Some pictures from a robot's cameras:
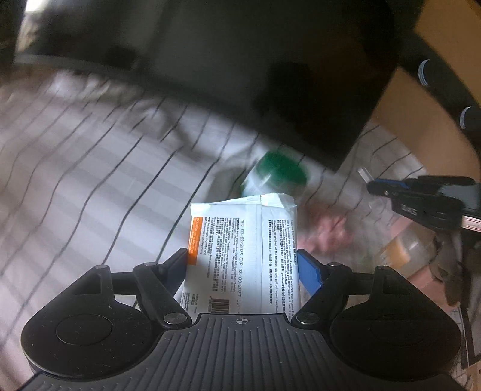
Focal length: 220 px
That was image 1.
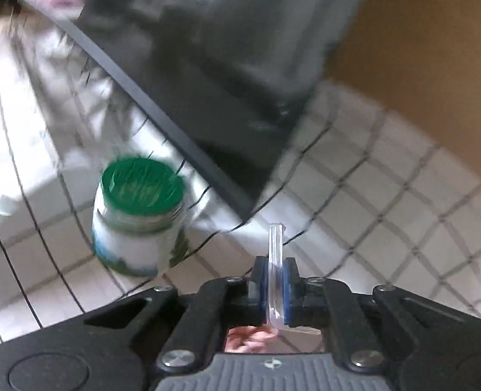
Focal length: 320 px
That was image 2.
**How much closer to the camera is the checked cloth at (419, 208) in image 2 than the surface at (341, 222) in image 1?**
9.8cm

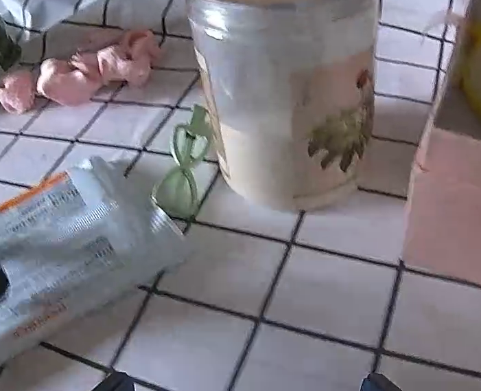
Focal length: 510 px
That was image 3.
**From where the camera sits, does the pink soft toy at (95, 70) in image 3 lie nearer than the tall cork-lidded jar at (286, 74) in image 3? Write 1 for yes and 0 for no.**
0

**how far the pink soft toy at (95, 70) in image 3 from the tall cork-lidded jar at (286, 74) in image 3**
16.3cm

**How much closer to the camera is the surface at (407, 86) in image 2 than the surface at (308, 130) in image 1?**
5.7cm

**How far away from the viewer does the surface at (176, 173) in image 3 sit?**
25.9cm

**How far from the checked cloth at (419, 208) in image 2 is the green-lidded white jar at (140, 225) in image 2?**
22.7cm

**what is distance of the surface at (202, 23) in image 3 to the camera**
18.2cm

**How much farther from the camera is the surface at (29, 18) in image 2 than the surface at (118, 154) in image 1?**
31.3cm

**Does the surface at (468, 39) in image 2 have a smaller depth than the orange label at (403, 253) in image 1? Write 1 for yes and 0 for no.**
1

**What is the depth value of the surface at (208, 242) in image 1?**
13.7cm

